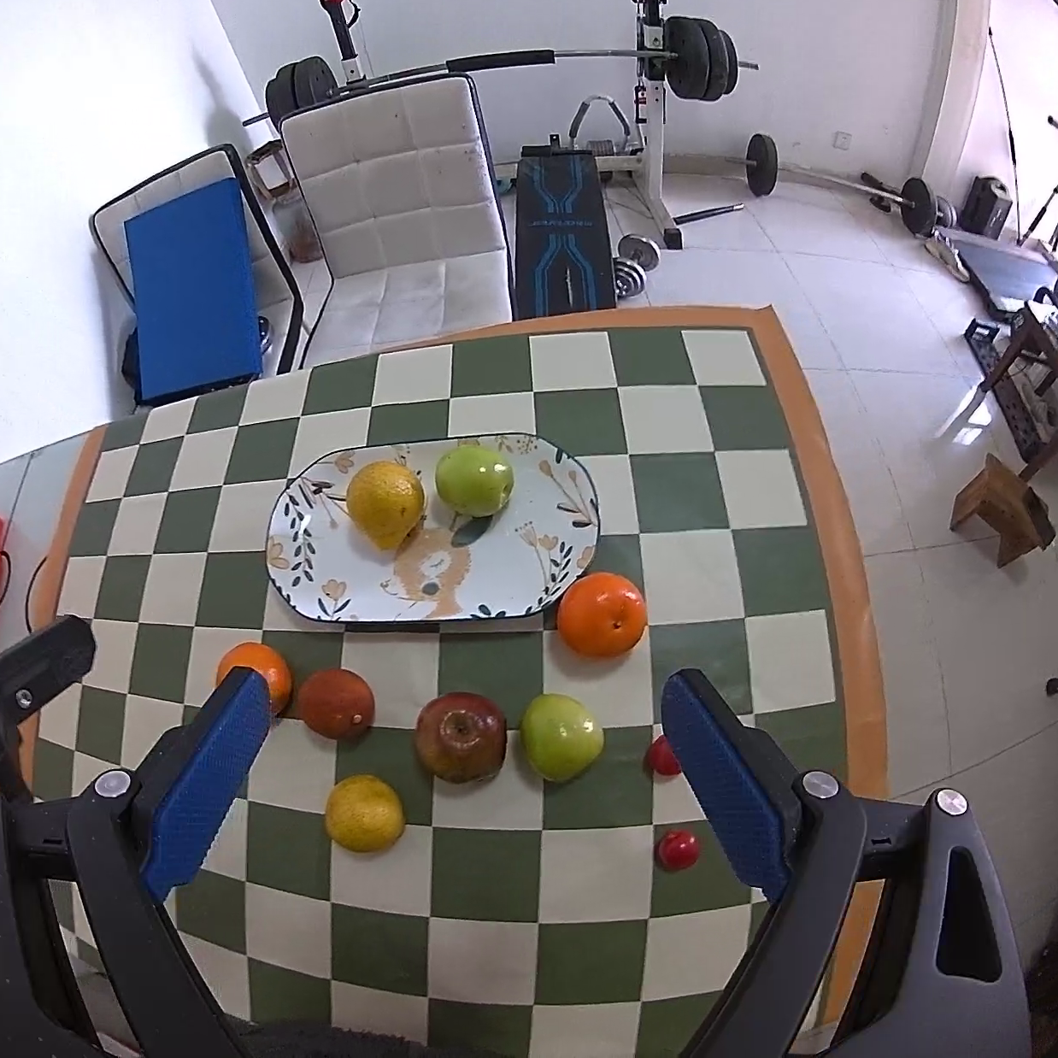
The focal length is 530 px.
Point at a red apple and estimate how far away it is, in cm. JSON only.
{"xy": [460, 728], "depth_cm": 31.8}
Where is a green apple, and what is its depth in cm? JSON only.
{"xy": [560, 731], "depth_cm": 31.4}
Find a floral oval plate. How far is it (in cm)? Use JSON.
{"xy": [502, 566], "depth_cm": 40.6}
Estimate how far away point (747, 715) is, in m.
0.329
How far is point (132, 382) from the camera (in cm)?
104.5
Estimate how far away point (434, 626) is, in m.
0.405
